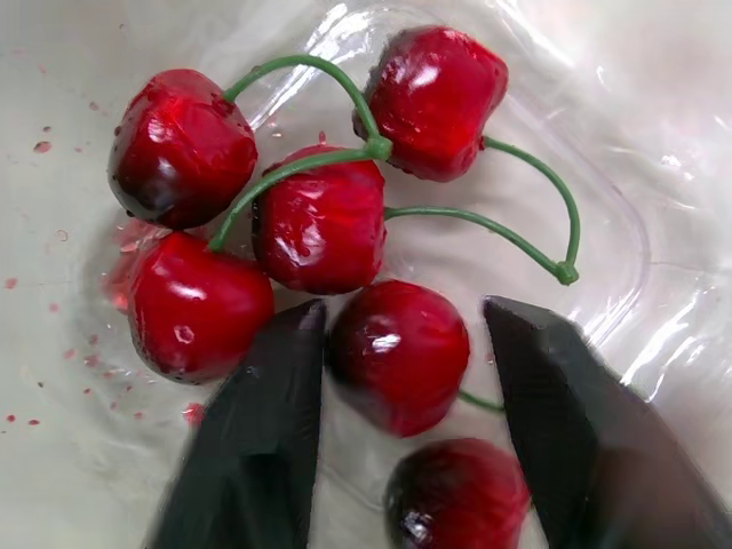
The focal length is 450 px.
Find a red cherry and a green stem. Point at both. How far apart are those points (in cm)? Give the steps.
Red cherry: at (184, 149), depth ≈ 8.1 cm
Green stem: at (247, 80), depth ≈ 10.0 cm
Difference across the image ≈ 2.2 cm
Depth difference = 10.0 - 8.1 = 1.9 cm
Straight-line distance = √(difference across the image² + depth difference²) = √(2.2² + 1.9²) = 2.9 cm
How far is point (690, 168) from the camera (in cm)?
10.5
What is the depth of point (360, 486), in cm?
11.2
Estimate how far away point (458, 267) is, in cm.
10.8
